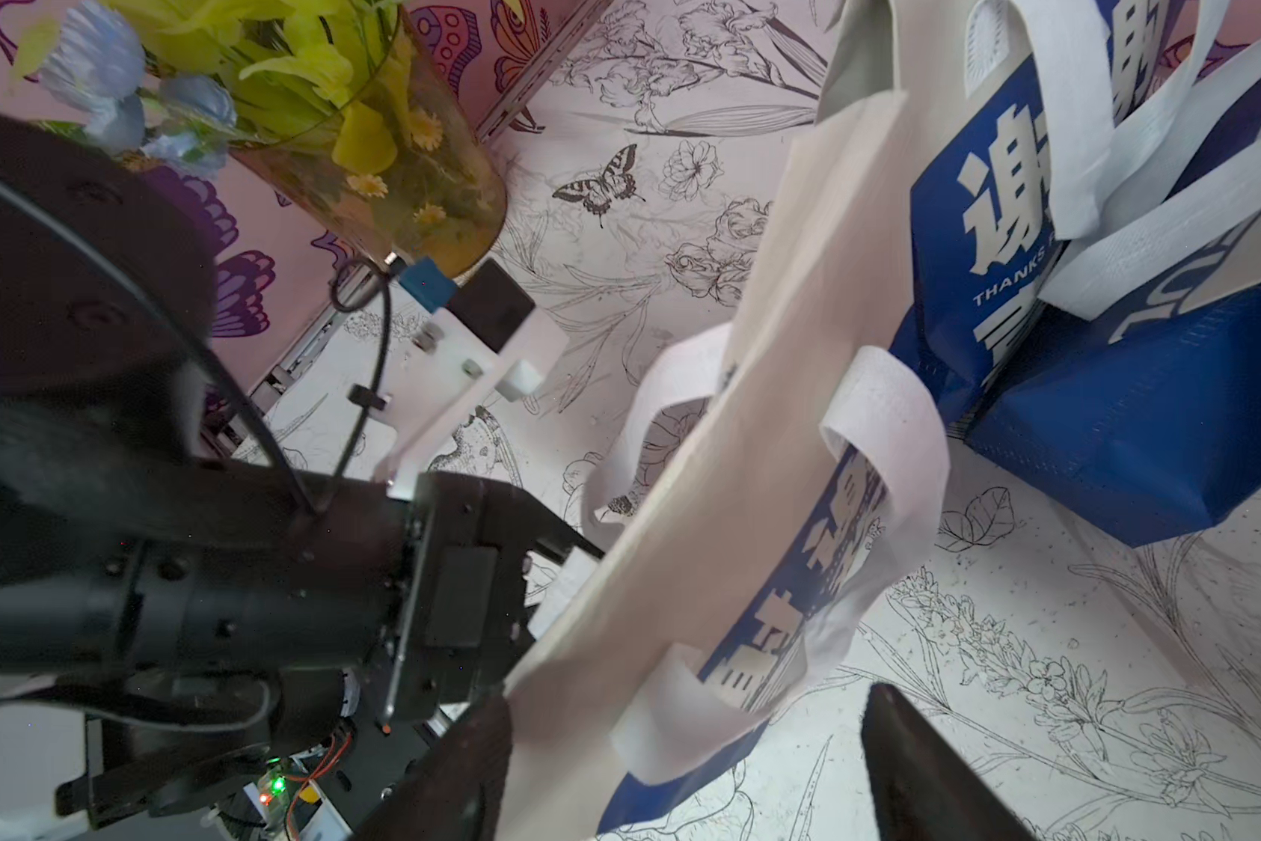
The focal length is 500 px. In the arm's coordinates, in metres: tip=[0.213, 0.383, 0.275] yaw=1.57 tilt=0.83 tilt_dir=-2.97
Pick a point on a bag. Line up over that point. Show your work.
Bag: pixel (1158, 405)
Going straight down, the gripper lands at: (760, 655)
Error right in the image ≈ 0.193 m
Error up in the image ≈ 0.107 m
Image right, in the arm's axes = (cos(yaw), sin(yaw)) = (cos(1.57), sin(1.57)) = (0.001, 1.000)
Image up, in the arm's axes = (-sin(yaw), cos(yaw)) = (-1.000, 0.001)
Move = error right × image right + error up × image up = 0.193 × (0.001, 1.000) + 0.107 × (-1.000, 0.001) = (-0.107, 0.193) m
Target = tip + move = (0.213, 0.383) + (-0.107, 0.193) = (0.106, 0.576) m
Distance to move = √((-0.107)² + 0.193²) = 0.221 m
Lined up before moving (within 0.02 m)? 0.221 ≥ 0.02, so no
